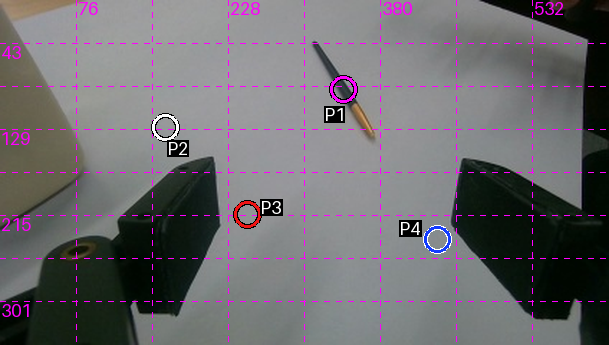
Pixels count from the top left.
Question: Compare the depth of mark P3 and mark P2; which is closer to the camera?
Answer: mark P3

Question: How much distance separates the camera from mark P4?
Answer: 20.7 centimetres

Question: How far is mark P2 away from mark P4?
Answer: 20.9 centimetres

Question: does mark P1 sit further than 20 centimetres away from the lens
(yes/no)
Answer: yes

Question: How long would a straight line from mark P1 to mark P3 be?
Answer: 15.6 centimetres

